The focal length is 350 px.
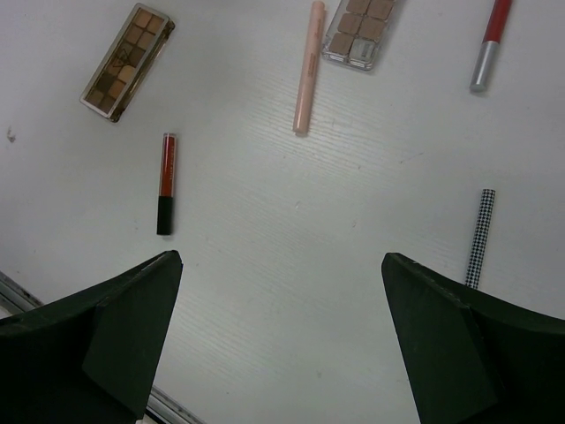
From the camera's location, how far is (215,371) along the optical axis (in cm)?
31.4

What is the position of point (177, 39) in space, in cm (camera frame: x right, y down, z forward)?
(-11.2, -18.6, 37.6)

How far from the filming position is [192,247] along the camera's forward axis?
337 millimetres

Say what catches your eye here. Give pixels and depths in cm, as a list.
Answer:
- peach pencil (306, 71): 32.5 cm
- white bench (292, 212): 31.8 cm
- brown eyeshadow palette (128, 62): 38.2 cm
- red tube (165, 181): 34.3 cm

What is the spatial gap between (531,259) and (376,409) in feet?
0.56

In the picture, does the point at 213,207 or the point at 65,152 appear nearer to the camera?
the point at 213,207

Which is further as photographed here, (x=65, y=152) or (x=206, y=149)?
(x=65, y=152)

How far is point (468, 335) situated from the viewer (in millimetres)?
80

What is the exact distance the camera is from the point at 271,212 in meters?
0.32

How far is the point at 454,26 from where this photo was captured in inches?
12.01

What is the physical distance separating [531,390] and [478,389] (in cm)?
1.8

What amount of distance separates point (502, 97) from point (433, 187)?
94 millimetres

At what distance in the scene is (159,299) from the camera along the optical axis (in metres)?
0.13

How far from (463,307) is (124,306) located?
0.09m

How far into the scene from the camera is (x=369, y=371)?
283 millimetres

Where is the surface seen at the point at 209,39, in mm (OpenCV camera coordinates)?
(-74, -181, 366)

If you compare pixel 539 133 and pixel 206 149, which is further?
pixel 206 149

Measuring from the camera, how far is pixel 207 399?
1.025 feet
